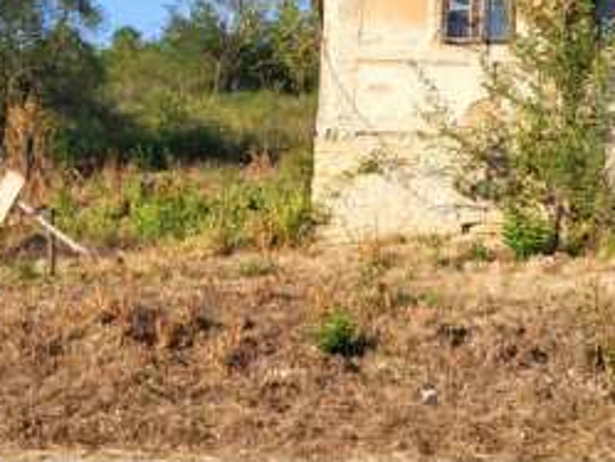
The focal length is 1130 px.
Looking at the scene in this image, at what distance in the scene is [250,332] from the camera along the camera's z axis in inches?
359

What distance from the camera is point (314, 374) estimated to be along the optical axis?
8494 millimetres

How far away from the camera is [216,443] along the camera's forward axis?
7.46 m

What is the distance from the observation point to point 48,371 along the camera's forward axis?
27.7 feet

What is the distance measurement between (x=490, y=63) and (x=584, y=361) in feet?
20.0

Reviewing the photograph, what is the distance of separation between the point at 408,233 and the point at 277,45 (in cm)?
1141

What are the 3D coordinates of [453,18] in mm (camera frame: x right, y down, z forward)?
(1819, -2649, 14117)

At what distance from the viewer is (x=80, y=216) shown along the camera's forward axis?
16644 mm

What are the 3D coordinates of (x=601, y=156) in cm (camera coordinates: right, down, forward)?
(345, -87, 1328)

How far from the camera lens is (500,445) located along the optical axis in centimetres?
746

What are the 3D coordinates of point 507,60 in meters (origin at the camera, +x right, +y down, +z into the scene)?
(2.47, -2.11, 13.99)

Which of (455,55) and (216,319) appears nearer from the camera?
(216,319)

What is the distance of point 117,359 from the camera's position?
8.57 meters

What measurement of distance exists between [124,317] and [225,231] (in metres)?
4.71

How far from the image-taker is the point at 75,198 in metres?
18.2

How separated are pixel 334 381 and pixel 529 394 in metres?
1.43

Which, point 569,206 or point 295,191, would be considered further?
point 295,191

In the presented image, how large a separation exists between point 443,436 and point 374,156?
6918 mm

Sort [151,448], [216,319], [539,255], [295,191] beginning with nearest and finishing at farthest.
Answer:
1. [151,448]
2. [216,319]
3. [539,255]
4. [295,191]

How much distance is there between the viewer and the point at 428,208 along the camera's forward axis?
14.1 m

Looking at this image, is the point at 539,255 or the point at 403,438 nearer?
the point at 403,438

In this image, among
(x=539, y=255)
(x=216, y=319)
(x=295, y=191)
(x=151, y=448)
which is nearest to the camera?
(x=151, y=448)

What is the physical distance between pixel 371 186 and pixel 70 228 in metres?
4.27
